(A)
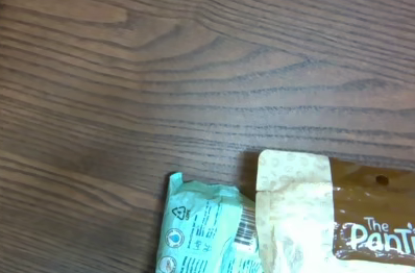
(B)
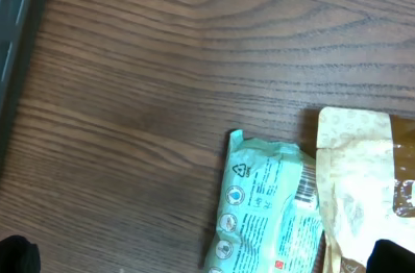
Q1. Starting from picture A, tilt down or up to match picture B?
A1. Down

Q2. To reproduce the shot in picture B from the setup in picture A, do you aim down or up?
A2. Down

